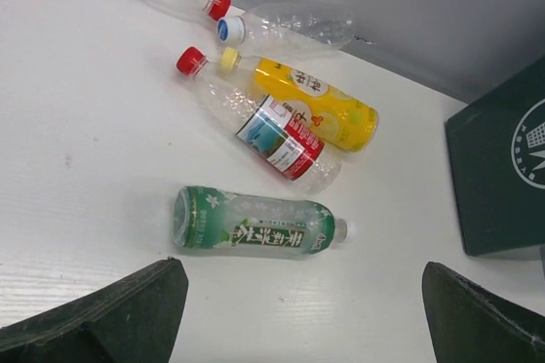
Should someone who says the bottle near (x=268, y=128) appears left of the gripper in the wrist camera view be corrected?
No
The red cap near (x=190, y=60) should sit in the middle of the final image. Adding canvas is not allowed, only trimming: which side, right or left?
Right
